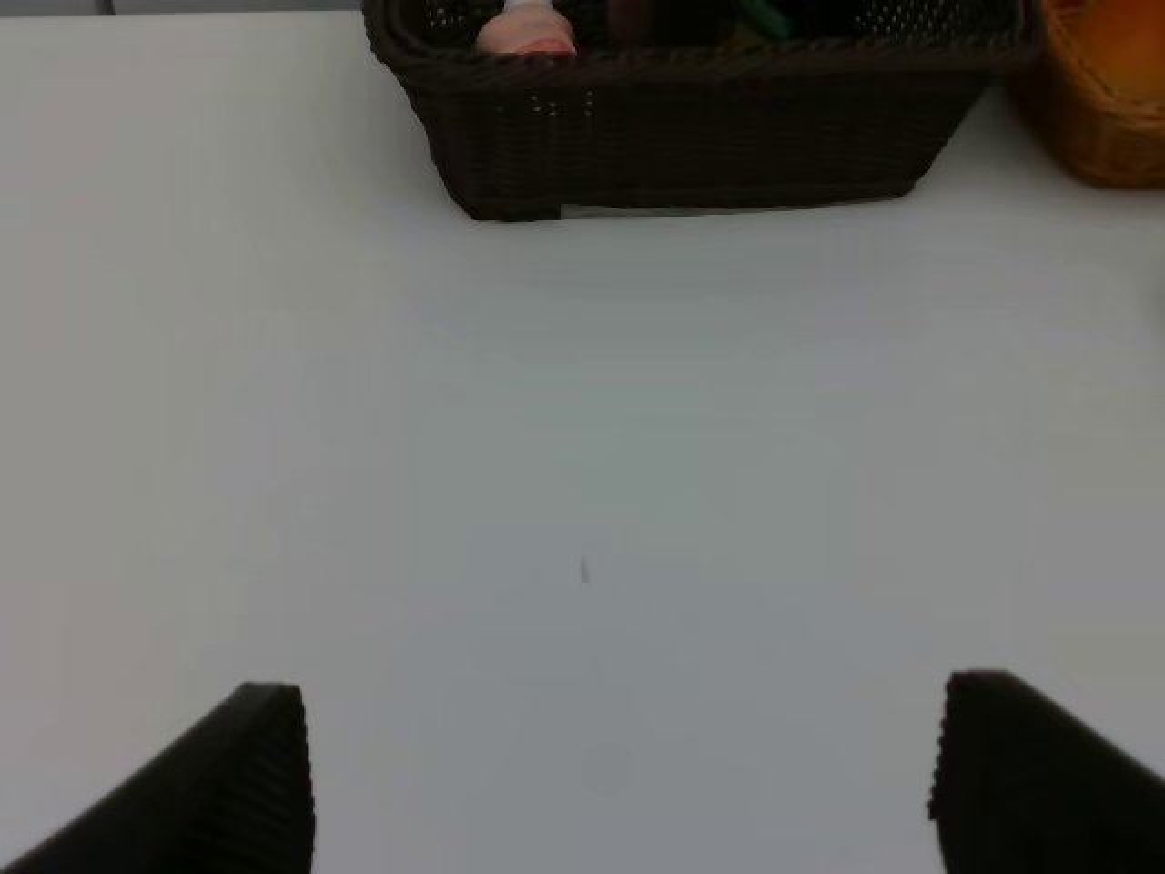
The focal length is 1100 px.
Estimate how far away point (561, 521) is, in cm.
45.6
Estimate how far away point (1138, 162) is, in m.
0.57
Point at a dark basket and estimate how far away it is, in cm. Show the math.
Pixel: (674, 135)
Opposite edges: (414, 111), (969, 111)
Size in pixels = 969 − 414 = 555 px
Physical size ≈ 25.5 cm
Distance = focal length × physical size ÷ size in pixels = 1100 × 25.5 ÷ 555 = 50.5 cm
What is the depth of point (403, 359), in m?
0.50
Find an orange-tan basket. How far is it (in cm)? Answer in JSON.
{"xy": [1104, 91], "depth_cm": 55.4}
